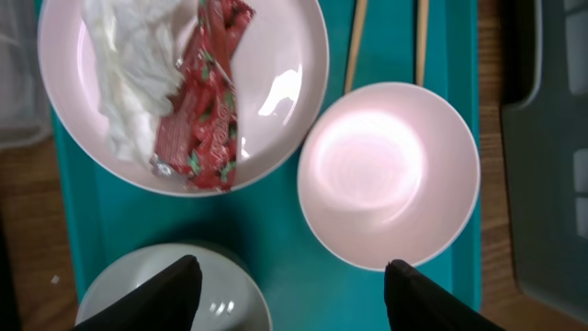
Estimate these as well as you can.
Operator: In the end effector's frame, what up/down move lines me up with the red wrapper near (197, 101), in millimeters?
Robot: The up/down offset of the red wrapper near (197, 101) from the tool axis, in the end effector's frame, is 27 mm up.
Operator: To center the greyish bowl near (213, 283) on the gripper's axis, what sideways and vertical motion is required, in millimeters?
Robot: Move the gripper 59 mm to the left and 100 mm down.
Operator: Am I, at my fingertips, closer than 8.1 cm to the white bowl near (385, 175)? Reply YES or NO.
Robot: NO.
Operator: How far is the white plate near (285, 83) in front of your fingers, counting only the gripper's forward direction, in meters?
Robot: Looks like 0.154 m.
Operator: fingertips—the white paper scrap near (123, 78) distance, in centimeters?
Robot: That's about 16.9 cm.
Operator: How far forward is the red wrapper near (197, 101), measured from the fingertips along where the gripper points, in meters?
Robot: Around 0.114 m to go.
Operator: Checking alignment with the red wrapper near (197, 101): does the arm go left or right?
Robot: Left, judging by the image.
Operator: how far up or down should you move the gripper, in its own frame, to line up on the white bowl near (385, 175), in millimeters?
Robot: The TCP, moving up or down in the gripper's own frame to center on the white bowl near (385, 175), needs to go 33 mm down.
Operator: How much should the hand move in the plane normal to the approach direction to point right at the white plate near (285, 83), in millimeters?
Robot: The sideways and vertical offset from the gripper's axis to the white plate near (285, 83) is 7 mm to the left and 31 mm up.
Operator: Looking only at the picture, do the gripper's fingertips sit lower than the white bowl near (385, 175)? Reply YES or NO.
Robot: YES.
